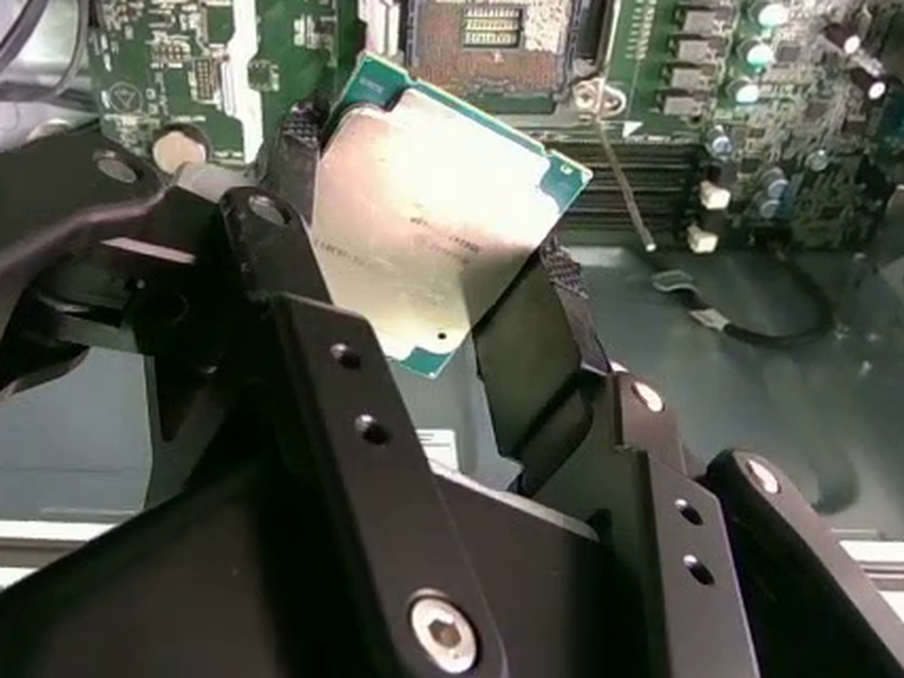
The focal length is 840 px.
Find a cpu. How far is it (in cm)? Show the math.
Position in the image: (424, 242)
Edge pixels: (316, 168), (514, 278)
Apparent size = sqrt((514 - 316)^2 + (278 - 168)^2) = 227 px
True size ≈ 4.2 cm
Depth = focal length * true size / apparent size = 840 * 4.2 / 227 = 15.5 cm
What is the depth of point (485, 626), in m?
0.066
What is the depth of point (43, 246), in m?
0.091
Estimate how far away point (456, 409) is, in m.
0.271
